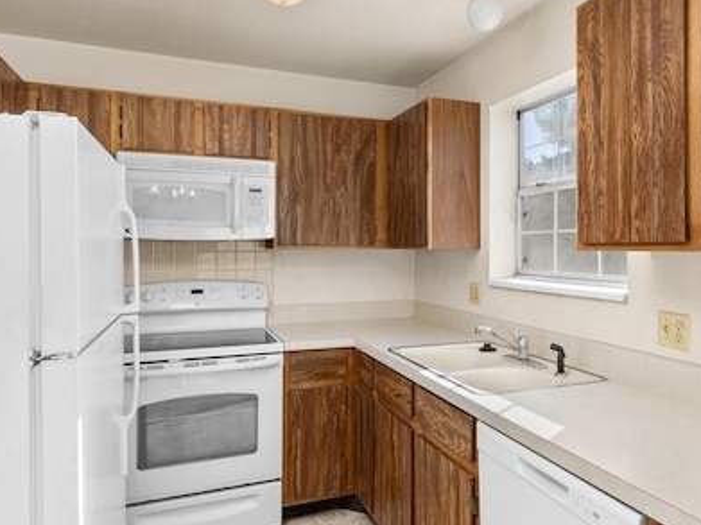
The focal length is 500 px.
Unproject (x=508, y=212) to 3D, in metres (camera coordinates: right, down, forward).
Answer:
(0.84, -0.26, 2.55)

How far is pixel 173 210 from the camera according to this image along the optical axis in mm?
2605

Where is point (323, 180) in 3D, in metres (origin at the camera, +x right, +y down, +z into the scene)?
(-0.14, -0.48, 2.93)

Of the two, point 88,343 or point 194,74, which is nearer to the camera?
point 88,343

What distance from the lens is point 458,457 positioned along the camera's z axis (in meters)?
1.59

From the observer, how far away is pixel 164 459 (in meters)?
2.35

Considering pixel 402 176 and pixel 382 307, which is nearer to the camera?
pixel 402 176

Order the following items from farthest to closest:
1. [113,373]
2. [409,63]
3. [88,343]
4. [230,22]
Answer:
[409,63]
[230,22]
[113,373]
[88,343]

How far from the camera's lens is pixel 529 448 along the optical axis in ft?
4.06

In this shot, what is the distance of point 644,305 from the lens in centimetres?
162

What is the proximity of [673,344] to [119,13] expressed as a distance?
273cm

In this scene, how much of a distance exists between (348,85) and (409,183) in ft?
3.30

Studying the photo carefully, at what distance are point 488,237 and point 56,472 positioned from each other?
2051mm

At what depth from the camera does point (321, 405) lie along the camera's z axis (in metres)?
2.59

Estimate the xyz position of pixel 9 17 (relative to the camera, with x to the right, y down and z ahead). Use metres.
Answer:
(-1.60, -1.16, 2.53)

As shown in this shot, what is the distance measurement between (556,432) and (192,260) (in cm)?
232

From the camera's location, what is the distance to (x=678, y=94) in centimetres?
119

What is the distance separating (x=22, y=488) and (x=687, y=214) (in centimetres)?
167

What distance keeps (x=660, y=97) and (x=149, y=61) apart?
268 centimetres

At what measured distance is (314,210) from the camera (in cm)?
291

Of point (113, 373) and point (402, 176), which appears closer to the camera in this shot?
point (113, 373)

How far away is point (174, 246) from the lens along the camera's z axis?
116 inches

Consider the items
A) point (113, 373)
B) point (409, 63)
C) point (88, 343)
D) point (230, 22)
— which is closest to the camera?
point (88, 343)
